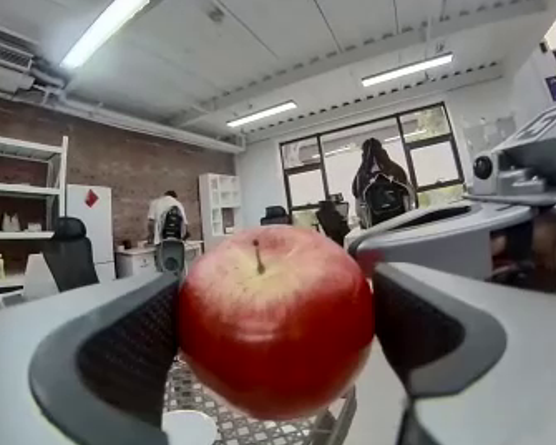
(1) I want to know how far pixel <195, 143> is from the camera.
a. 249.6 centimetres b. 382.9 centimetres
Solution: b. 382.9 centimetres
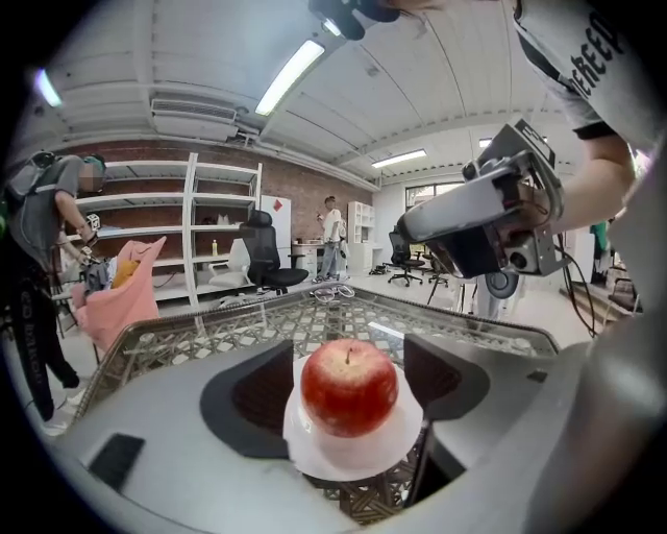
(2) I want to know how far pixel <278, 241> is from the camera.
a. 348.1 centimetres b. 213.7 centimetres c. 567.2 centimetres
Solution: b. 213.7 centimetres
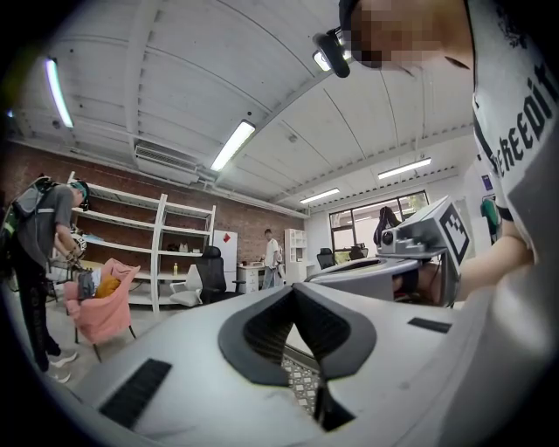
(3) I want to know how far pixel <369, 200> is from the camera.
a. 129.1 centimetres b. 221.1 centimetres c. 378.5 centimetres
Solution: c. 378.5 centimetres
